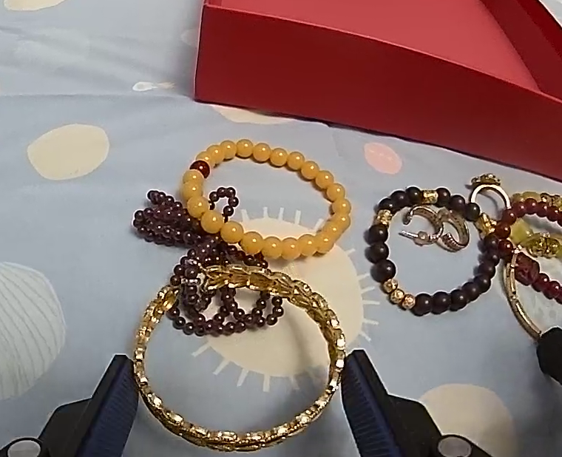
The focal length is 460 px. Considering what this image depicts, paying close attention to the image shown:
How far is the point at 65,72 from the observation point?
198 mm

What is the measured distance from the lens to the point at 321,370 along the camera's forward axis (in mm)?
142

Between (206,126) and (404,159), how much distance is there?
0.306 feet

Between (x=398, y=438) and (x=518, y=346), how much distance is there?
111mm

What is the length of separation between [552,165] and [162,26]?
233mm

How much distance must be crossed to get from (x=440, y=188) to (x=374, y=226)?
0.145ft

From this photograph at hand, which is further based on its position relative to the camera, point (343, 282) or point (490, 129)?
point (490, 129)

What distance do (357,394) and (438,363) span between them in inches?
2.36

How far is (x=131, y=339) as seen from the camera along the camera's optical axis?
0.442 feet

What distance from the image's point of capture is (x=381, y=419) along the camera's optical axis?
89mm

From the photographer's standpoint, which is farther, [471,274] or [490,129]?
[490,129]

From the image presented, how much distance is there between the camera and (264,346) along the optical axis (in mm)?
144

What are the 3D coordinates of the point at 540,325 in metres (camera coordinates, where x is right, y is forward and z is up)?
(0.115, 0.173, -0.041)

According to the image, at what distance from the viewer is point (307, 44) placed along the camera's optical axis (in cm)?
17.4

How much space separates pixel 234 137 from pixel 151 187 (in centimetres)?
4.5

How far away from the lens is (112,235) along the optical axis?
154 millimetres

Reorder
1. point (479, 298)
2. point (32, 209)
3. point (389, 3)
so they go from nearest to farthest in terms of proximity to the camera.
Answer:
1. point (32, 209)
2. point (479, 298)
3. point (389, 3)

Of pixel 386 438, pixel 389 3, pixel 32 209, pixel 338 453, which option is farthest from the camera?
pixel 389 3

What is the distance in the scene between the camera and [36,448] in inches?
2.69

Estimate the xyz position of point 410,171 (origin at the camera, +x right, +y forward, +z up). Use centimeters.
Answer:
(6.0, 20.5, 2.7)

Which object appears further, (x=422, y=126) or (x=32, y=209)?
(x=422, y=126)

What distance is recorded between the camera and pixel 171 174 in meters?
0.175

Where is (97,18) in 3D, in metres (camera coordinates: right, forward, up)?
(-0.104, 0.229, 0.124)
